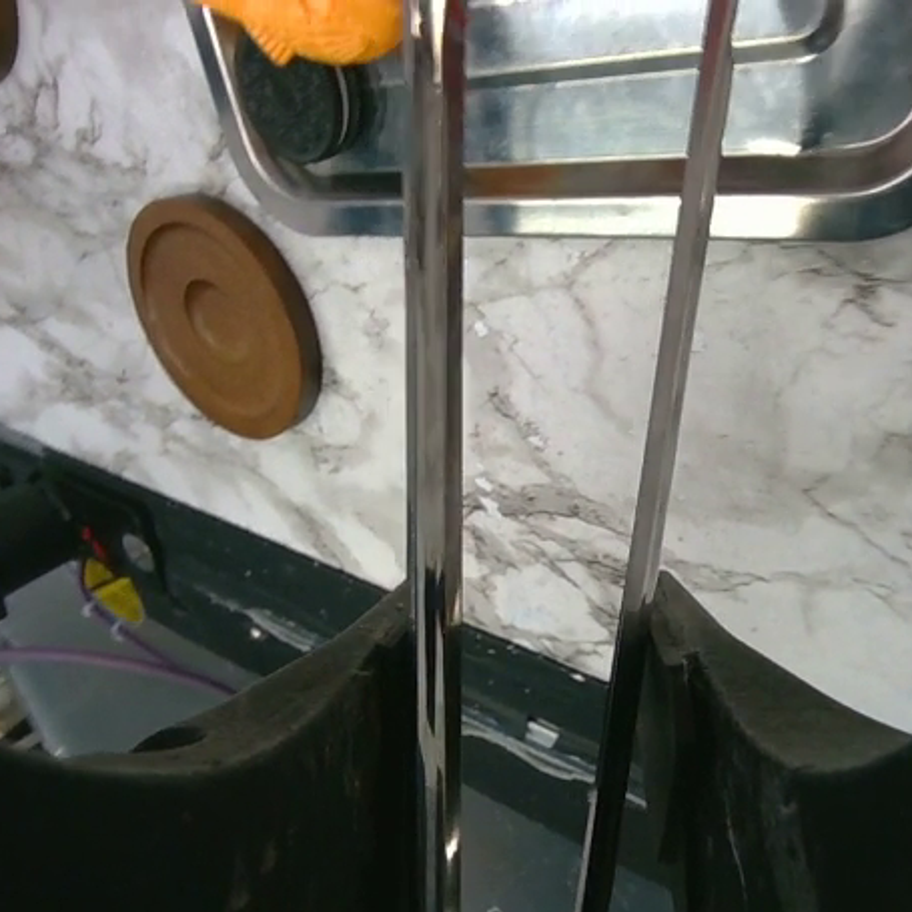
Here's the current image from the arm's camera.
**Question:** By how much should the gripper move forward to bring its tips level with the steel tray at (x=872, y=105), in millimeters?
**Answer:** 108 mm

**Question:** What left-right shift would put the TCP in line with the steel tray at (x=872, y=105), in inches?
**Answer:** 3.2 in to the right

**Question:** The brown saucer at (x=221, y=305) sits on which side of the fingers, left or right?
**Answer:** left

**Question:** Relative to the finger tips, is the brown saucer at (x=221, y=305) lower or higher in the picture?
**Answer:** higher

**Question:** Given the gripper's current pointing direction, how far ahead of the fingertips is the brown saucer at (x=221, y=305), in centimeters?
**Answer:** 20.1 cm

